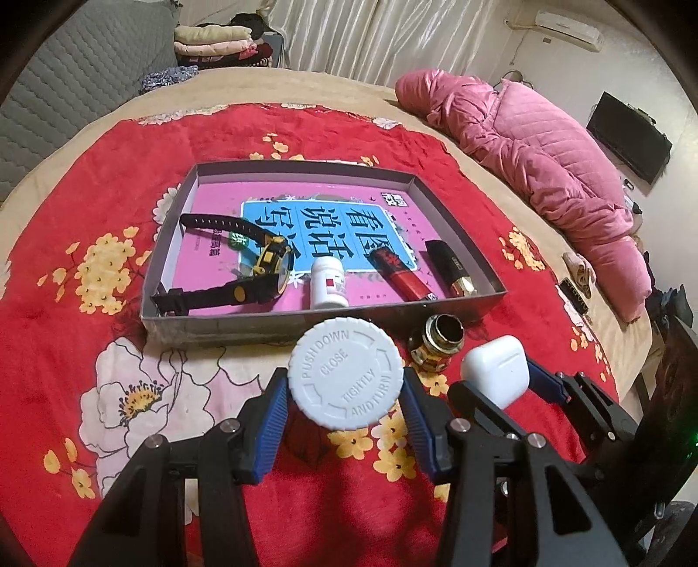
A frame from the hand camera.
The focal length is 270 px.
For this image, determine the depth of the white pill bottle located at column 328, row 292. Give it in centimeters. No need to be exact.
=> Estimated at 18 centimeters.
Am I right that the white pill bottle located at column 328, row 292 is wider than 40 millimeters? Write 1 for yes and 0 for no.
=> 0
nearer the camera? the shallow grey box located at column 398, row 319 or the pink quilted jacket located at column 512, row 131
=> The shallow grey box is in front.
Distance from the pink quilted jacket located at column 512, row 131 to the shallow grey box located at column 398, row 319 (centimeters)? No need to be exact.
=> Looks like 91 centimeters.
